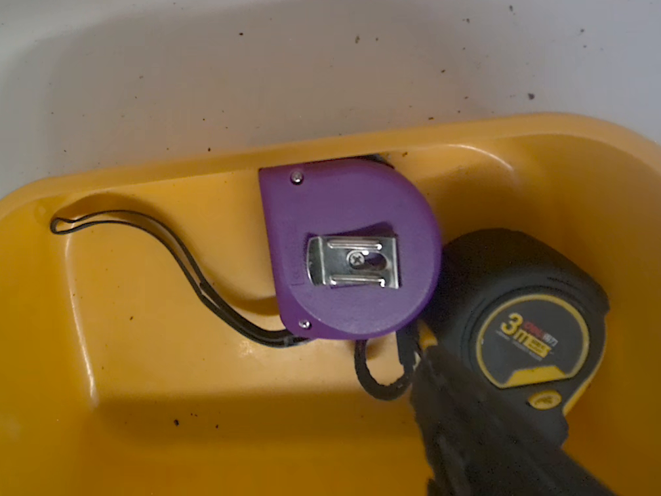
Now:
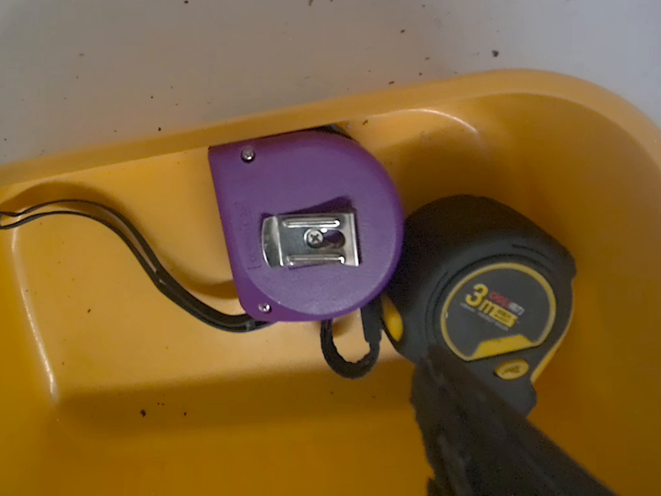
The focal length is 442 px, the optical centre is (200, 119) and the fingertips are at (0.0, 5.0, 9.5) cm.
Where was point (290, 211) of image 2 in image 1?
[335, 233]
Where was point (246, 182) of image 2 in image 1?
[294, 202]
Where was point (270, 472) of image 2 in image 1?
[300, 489]
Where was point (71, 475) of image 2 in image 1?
[105, 479]
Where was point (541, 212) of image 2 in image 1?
[574, 248]
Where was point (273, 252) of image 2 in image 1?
[316, 271]
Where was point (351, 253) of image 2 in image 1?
[391, 276]
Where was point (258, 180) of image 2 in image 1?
[305, 201]
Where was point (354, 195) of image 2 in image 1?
[396, 221]
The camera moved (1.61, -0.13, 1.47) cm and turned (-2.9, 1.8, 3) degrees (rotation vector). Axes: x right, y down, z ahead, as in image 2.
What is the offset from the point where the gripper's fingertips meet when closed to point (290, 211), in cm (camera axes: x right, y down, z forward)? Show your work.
Match in image 1: (335, 233)
Lens distortion: small
Without the rotation = (335, 233) rotated by (2.9, -1.8, -3) degrees = (324, 202)
Parallax in x = 324 - 290 = 34 px
Pixels from centre = 324 - 200 = 124 px
Depth = (focal length · move right - pixels from centre · move ahead) / parallax = (442 · 1.61 - 124 · 1.47) / 34 = (711.62 - 182.28) / 34 = 529.34 / 34 = 15.6 cm
Right of the camera ≈ 3.2 cm
Down from the camera ≈ 3.0 cm
From the fingertips = (right, down, depth) - fingertips = (3.2, 3.0, 15.6) - (0.0, 5.0, 9.5) = (3.2, -2.0, 6.1) cm
Would closing now pinch that exact spot? no
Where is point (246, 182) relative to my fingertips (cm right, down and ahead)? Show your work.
Match in image 1: (294, 202)
Lens distortion: small
Without the rotation = (294, 202) rotated by (2.9, -1.8, -3) degrees = (282, 174)
Parallax in x = 282 - 246 = 36 px
Pixels from centre = 282 - 200 = 82 px
Depth = (focal length · move right - pixels from centre · move ahead) / parallax = (442 · 1.61 - 82 · 1.47) / 36 = (711.62 - 120.54) / 36 = 591.08 / 36 = 16.4 cm
Right of the camera = (x - centre x) · depth / focal length = (246 - 200) · 16.4 / 442 = 1.7 cm
Down from the camera = (y - centre y) · depth / focal length = (182 - 119) · 16.4 / 442 = 2.3 cm
From the fingertips = (right, down, depth) - fingertips = (1.7, 2.3, 16.4) - (0.0, 5.0, 9.5) = (1.7, -2.7, 6.9) cm
Would closing now pinch that exact spot? no
